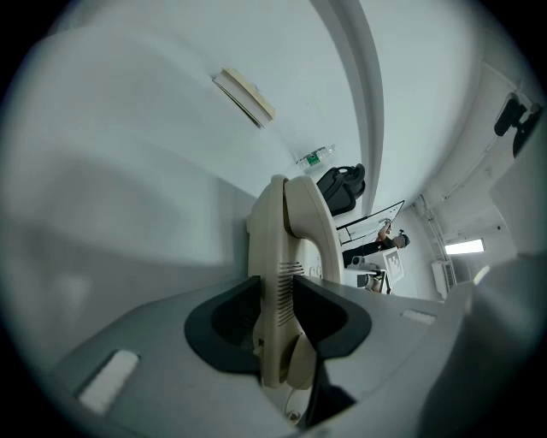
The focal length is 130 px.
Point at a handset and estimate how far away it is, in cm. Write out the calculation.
Position in the image: (310, 218)
Opposite edges: (298, 236), (333, 224)
Apparent span = √((333 - 298)² + (236 - 224)²) = 37 px
Actual span ≈ 3.1 cm
Depth = focal length · actual span / apparent span = 130 · 3.1 / 37 = 10.9 cm
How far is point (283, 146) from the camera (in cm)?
60.7
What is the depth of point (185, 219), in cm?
10.4
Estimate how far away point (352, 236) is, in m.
2.254
